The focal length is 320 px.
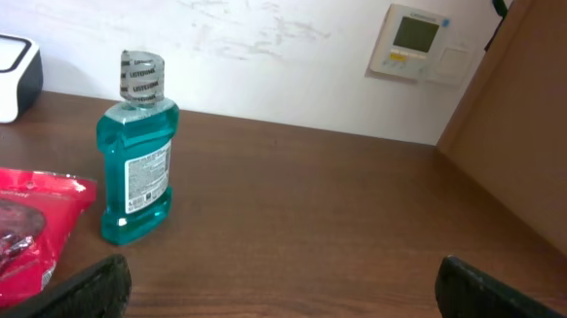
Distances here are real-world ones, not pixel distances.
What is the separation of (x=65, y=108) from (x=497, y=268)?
670 millimetres

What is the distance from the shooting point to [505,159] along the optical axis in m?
0.600

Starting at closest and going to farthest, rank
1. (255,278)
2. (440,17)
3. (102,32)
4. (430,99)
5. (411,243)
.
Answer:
(255,278)
(411,243)
(102,32)
(440,17)
(430,99)

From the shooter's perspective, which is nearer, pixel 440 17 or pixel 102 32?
pixel 102 32

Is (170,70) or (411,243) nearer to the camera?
(411,243)

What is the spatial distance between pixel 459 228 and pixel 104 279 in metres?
0.499

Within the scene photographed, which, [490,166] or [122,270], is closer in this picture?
[122,270]

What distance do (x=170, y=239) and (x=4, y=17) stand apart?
1.495 feet

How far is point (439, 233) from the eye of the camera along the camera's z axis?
0.443 metres

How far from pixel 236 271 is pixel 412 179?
0.392 metres

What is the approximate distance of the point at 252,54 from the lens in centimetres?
57.3

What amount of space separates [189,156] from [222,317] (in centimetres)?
26.0

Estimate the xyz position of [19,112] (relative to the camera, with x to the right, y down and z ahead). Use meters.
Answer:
(-0.369, -0.066, 0.436)

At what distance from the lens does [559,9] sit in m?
0.544

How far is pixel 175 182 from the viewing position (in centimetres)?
40.4

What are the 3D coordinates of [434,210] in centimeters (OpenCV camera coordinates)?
(23.7, 8.1, 49.6)

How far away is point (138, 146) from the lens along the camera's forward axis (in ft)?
0.835

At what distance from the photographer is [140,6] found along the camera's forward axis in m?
0.499

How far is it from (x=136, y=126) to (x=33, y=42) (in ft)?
1.231

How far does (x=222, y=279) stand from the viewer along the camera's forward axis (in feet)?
0.964

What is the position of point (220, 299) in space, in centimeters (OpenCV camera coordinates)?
(-5.5, 12.3, 27.6)

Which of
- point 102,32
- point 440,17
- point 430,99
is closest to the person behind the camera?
point 102,32

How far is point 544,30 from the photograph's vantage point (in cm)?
56.3
